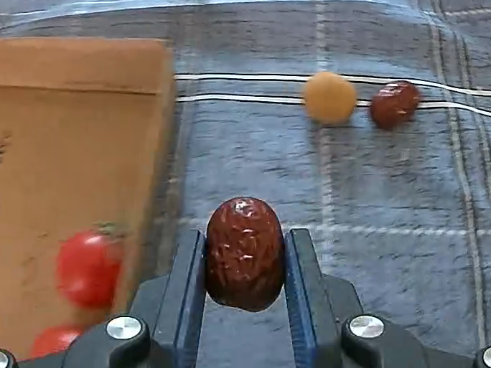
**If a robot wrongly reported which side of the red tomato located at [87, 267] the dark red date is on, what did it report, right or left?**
left

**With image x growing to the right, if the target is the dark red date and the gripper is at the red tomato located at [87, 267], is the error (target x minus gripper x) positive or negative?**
positive

